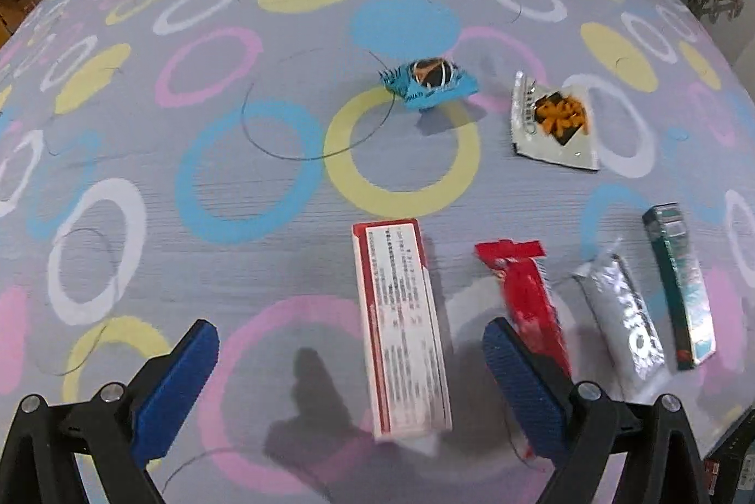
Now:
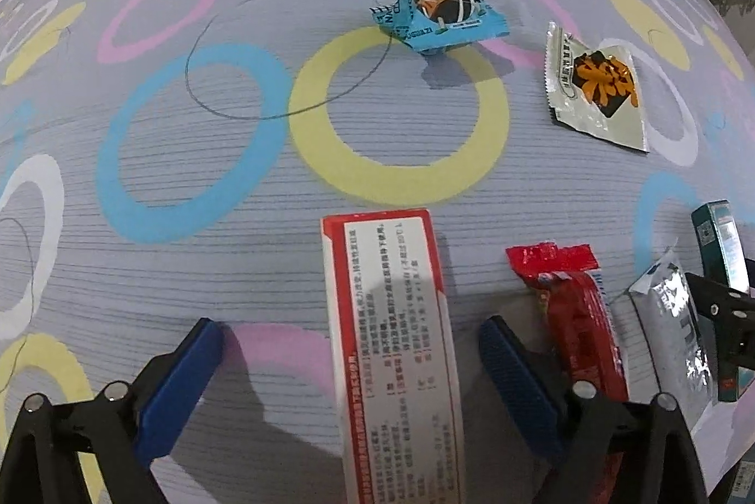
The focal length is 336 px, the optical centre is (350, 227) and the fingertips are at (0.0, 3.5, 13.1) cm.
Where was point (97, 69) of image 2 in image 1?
[159, 111]
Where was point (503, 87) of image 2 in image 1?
[477, 129]
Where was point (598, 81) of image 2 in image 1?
[555, 117]
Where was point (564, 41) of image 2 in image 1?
[528, 88]
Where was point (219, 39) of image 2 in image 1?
[264, 96]
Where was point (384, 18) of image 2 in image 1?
[388, 81]
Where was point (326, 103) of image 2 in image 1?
[350, 148]
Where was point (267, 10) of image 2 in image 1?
[300, 72]
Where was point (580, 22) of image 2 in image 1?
[547, 65]
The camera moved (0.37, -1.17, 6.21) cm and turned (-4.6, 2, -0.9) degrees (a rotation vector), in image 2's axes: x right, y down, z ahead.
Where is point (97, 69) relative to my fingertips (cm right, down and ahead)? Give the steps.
Same point in image 1: (159, 111)
Lens distortion: too large to triangulate
Depth ≈ 15.5 cm
Right of the camera ≈ -16.5 cm
Down from the camera ≈ -10.4 cm
Offset = (right, down, depth) − fingertips = (-16.5, -10.4, 15.5) − (0.0, 3.5, 13.1) = (-16.5, -13.9, 2.4) cm
Between the fingers? no
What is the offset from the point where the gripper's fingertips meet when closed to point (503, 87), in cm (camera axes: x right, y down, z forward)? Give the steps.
Same point in image 1: (477, 129)
Lens distortion: too large to triangulate
Depth ≈ 14.2 cm
Right of the camera ≈ 7.5 cm
Down from the camera ≈ -6.9 cm
Offset = (right, down, depth) − fingertips = (7.5, -6.9, 14.2) − (0.0, 3.5, 13.1) = (7.5, -10.4, 1.1) cm
Between the fingers? no
